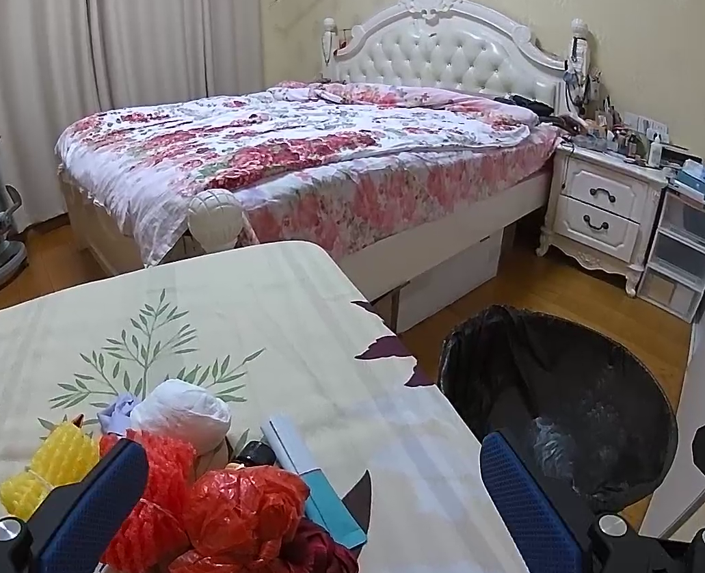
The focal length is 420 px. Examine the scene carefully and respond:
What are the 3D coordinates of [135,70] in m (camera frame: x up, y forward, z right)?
(1.543, 2.351, -1.450)

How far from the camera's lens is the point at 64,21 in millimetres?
1825

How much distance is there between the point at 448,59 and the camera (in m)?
2.177

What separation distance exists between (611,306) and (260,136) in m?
1.503

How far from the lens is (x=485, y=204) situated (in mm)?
1372

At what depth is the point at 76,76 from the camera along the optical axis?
2.066 metres

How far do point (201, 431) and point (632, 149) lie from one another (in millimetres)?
2103

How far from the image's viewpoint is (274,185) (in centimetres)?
77.3

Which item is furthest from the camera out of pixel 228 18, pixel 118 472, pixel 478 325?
pixel 228 18

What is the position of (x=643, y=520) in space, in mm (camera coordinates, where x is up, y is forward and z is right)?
(-531, 712, 726)

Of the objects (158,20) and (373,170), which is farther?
(158,20)

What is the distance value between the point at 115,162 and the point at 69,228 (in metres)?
1.795

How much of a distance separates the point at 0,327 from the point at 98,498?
1.373ft

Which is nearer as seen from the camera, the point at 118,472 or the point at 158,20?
the point at 118,472

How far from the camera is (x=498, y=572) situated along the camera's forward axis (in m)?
0.173

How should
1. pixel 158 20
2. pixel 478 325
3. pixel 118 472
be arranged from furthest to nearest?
pixel 158 20 > pixel 478 325 > pixel 118 472

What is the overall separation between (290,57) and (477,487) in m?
3.576

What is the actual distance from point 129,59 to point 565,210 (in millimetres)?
2804

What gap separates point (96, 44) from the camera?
2071 mm

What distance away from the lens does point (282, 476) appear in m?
0.167

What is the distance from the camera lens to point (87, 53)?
6.720 ft

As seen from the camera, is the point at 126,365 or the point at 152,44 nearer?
the point at 126,365

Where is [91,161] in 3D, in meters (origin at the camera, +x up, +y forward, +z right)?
(0.421, 1.114, -0.817)
